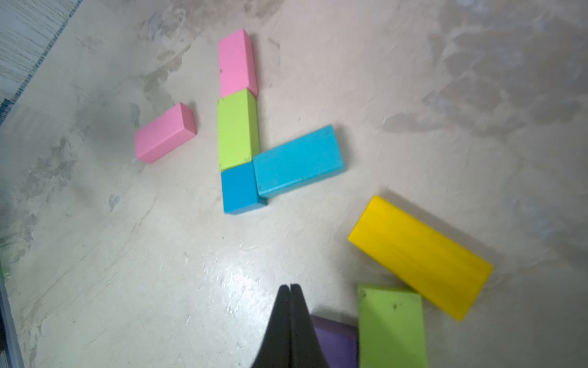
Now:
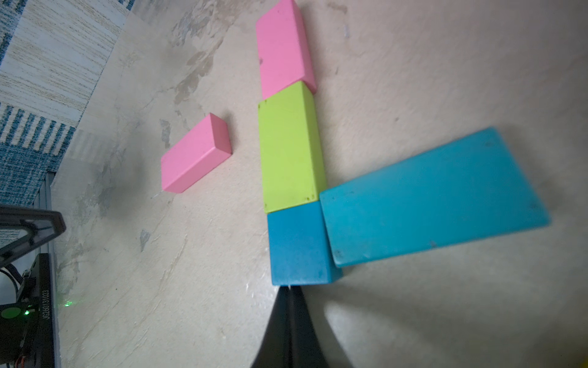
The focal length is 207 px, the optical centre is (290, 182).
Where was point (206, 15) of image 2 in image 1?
[176, 20]
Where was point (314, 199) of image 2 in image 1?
[250, 160]
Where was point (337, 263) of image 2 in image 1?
[260, 193]
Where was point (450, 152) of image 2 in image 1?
[315, 135]
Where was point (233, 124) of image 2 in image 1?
[198, 112]
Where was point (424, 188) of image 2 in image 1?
[302, 152]
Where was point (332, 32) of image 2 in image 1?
[270, 59]
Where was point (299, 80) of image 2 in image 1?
[246, 88]
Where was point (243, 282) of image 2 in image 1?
[202, 220]
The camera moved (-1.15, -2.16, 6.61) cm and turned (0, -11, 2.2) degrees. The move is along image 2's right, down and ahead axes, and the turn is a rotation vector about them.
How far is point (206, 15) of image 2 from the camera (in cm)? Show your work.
Match in image 1: (176, 20)
Lens distortion: small, but non-square pixels can throw off triangulation
Depth by eye: about 21.1 cm
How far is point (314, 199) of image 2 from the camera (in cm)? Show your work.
Match in image 1: (250, 160)
Lens distortion: small
Without the rotation = (250, 160) rotated by (0, 11, -2.2) degrees = (289, 161)
Disparity in y = 161 - 199 = -38 px
Pixels from centre = 161 - 182 = -21 px
Depth = (focal length * move down - pixels from centre * move ahead) / disparity = (207 * (-2.16) - (-21) * 6.61) / (-38) = (-447.12 - (-138.81)) / (-38) = -308.31 / (-38) = 8.1 cm
